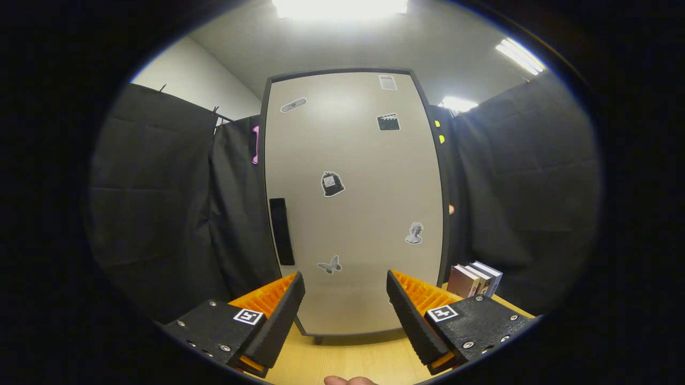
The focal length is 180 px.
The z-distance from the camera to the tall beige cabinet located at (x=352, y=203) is 13.1 inches.
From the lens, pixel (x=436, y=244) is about 13.4 inches away.
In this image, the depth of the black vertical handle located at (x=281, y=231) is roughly 12.9 inches.
